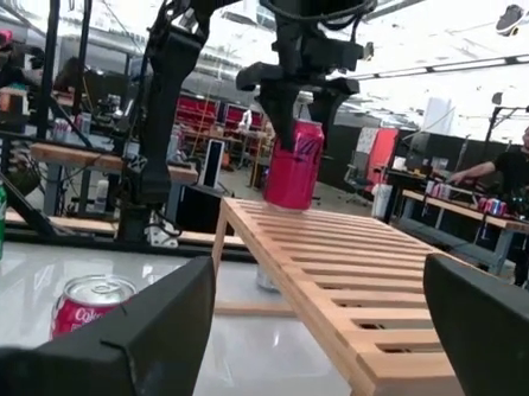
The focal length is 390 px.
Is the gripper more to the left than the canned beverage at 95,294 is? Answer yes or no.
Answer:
No
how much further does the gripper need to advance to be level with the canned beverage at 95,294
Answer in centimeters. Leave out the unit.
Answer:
15.4
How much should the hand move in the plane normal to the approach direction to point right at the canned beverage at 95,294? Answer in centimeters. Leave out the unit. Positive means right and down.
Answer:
(-15.1, 10.4)
